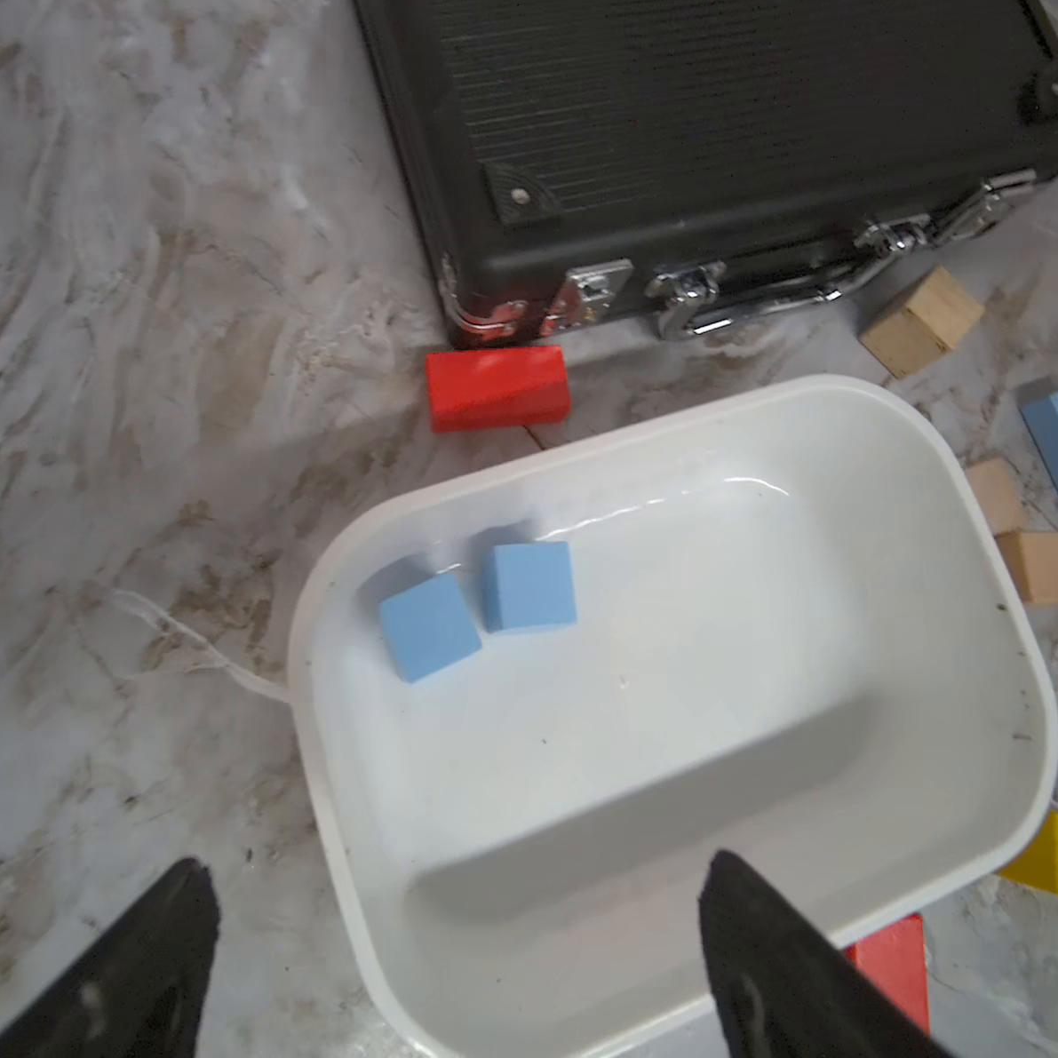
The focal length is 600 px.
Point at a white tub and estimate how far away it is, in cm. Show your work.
Pixel: (998, 637)
Opposite edges: (320, 835), (1025, 614)
Apparent size = √((1025 − 320)² + (835 − 614)²) = 739 px
True size ≈ 24.6 cm
Distance = focal length × true size / apparent size = 600 × 24.6 / 739 = 20.0 cm
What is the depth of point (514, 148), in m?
0.22
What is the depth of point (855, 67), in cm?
25.3
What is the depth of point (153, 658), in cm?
23.1
